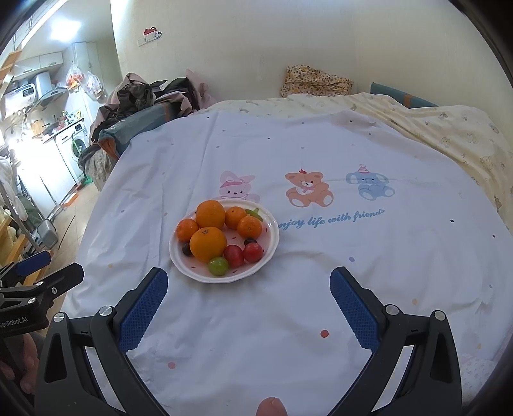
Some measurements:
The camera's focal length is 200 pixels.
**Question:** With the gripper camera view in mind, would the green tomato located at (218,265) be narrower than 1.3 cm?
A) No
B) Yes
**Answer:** A

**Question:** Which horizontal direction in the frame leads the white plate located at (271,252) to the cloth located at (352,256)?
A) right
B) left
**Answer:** A

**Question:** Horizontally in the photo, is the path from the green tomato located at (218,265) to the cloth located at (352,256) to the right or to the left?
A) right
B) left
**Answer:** A

